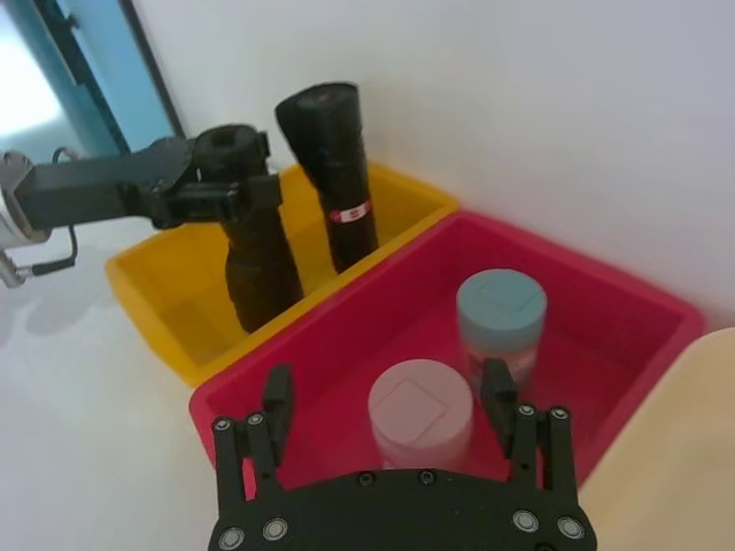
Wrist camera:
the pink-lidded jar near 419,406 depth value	21 centimeters.
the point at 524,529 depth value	10 centimeters.
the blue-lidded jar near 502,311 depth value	25 centimeters.
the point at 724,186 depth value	22 centimeters.
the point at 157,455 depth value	31 centimeters.
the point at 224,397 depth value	26 centimeters.
